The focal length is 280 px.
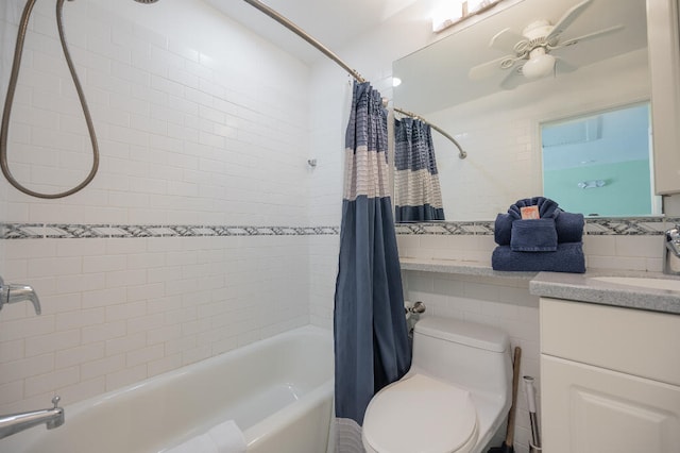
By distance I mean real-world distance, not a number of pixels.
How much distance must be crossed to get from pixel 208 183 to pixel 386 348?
1386 millimetres

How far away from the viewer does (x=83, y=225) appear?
1.27 m

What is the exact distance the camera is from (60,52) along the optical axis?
123 cm

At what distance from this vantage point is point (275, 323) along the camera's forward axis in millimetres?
2033

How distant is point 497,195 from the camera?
4.71ft

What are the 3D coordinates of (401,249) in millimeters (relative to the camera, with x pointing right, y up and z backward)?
(385, -144, -1750)

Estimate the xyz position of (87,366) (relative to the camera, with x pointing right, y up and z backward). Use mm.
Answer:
(-1148, -636, -1264)

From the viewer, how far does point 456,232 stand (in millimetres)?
1535

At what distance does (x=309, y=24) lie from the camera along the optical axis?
1900 millimetres

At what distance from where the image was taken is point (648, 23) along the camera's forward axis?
3.41ft

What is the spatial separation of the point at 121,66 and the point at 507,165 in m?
2.01

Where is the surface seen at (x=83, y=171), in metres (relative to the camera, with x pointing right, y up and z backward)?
(-1.18, 0.25, -1.28)

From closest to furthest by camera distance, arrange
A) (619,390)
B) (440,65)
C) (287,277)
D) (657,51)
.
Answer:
(619,390) < (657,51) < (440,65) < (287,277)

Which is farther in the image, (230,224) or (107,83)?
(230,224)

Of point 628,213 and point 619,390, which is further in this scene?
point 628,213

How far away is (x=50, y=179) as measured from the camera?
3.93 feet

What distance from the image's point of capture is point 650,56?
40.1 inches

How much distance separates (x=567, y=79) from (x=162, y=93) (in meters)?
2.03

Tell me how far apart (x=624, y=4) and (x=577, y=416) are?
63.5 inches

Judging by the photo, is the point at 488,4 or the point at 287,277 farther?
the point at 287,277

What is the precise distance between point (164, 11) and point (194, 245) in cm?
131

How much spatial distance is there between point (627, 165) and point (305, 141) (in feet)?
6.31

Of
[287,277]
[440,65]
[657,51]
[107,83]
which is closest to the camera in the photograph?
[657,51]
